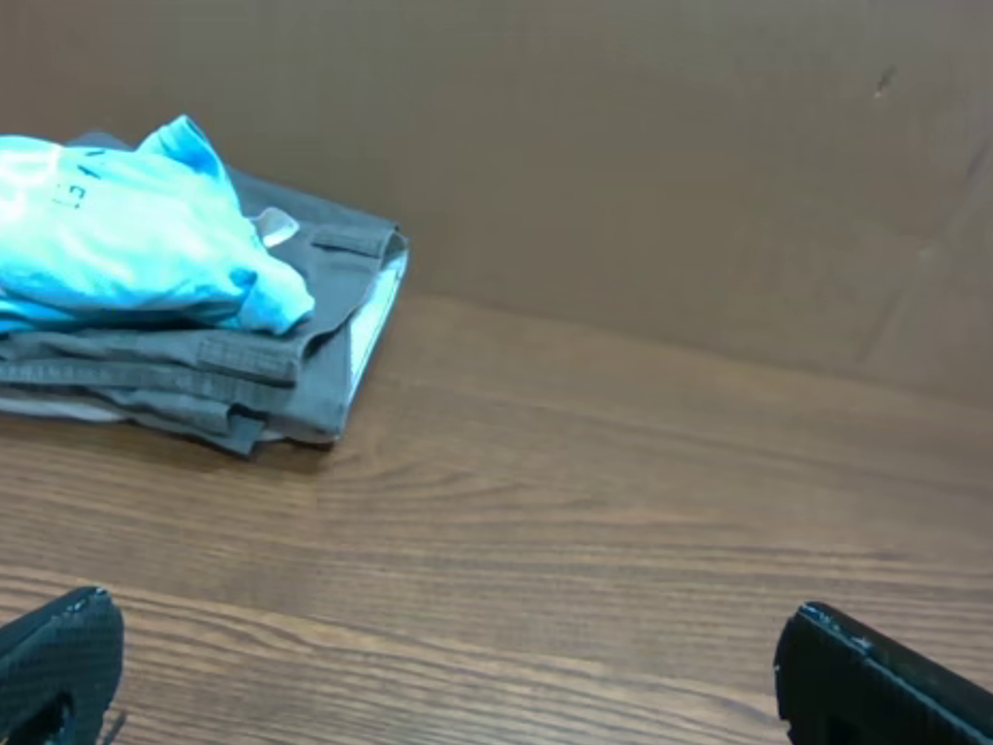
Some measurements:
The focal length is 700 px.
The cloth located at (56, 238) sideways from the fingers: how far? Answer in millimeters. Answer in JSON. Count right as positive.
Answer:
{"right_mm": -192}
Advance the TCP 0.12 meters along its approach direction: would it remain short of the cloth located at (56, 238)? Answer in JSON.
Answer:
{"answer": true}
